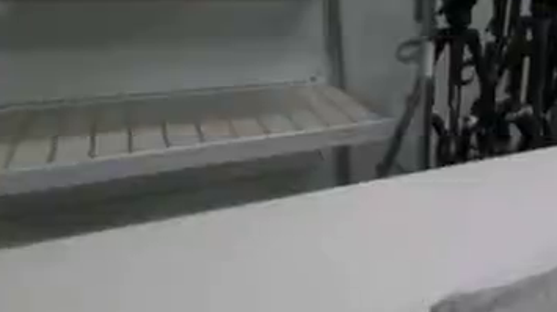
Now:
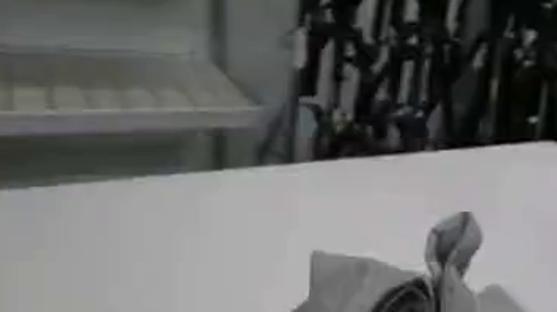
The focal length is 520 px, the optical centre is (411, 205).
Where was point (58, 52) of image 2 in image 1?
[198, 91]
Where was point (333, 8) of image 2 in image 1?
[446, 13]
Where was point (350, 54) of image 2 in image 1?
[467, 57]
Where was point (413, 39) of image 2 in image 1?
[529, 35]
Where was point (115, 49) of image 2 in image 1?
[245, 82]
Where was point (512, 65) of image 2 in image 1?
out of view
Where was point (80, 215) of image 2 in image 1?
[265, 232]
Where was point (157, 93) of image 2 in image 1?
[291, 117]
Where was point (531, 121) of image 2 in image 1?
out of view
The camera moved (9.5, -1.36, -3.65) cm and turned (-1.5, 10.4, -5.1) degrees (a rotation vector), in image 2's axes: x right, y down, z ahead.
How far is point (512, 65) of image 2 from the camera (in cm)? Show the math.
Same point in image 1: out of view, so can't triangulate
Estimated depth ≈ 164.9 cm
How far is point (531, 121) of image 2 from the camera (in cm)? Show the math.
Same point in image 1: out of view, so can't triangulate
Estimated depth ≈ 159.0 cm
